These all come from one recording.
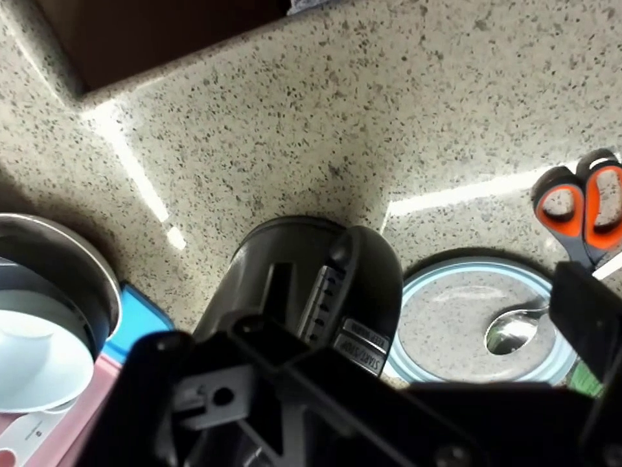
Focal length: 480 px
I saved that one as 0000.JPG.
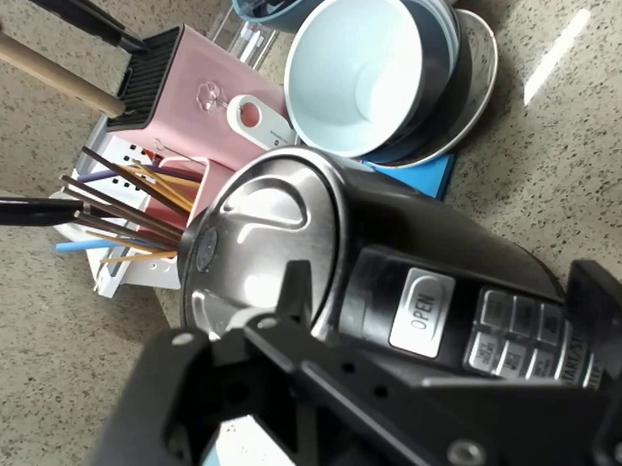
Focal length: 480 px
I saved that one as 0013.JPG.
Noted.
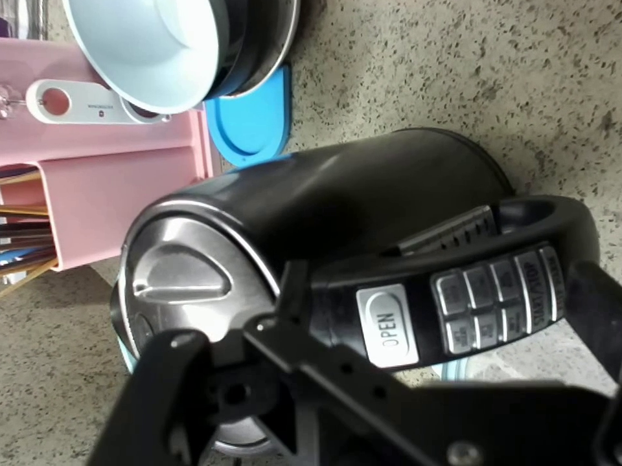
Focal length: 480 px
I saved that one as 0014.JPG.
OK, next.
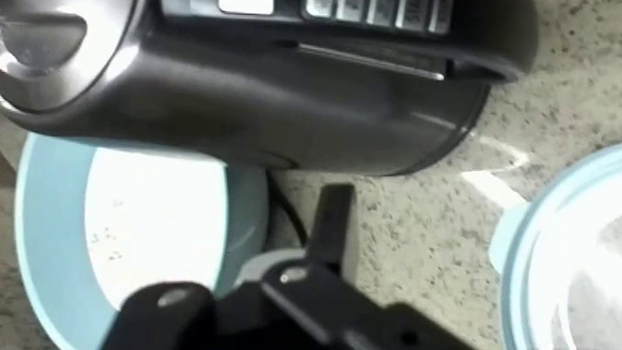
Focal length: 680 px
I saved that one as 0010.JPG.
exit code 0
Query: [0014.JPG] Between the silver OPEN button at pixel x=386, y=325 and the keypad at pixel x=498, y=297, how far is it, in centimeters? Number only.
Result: 4.3
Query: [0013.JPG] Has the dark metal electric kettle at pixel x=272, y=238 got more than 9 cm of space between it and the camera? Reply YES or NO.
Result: YES.
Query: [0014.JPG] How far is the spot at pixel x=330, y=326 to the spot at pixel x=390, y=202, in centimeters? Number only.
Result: 8.8
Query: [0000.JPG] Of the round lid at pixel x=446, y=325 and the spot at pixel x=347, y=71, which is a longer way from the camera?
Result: round lid at pixel x=446, y=325
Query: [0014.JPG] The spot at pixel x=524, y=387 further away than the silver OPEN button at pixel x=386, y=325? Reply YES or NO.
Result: NO.
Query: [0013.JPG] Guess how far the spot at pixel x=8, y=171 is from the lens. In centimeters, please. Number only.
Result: 77.1
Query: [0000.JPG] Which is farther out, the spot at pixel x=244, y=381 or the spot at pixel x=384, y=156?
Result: spot at pixel x=384, y=156
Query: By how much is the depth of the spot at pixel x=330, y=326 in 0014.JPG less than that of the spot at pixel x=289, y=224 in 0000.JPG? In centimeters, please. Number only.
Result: 26.4
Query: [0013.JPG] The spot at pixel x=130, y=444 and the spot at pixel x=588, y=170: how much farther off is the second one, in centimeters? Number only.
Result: 27.6
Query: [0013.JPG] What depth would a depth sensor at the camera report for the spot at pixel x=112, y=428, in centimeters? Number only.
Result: 8.6
